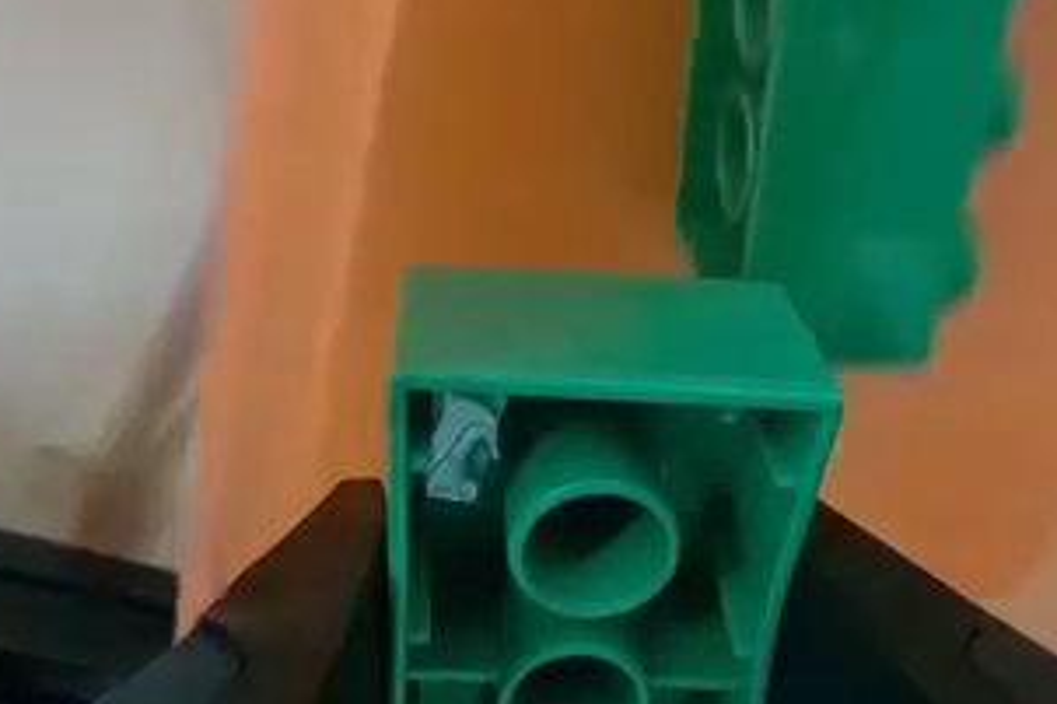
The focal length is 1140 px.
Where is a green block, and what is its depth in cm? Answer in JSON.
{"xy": [586, 590], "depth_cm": 8.7}
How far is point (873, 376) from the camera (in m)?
0.151
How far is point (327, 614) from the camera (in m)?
0.076
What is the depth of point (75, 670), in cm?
15.6
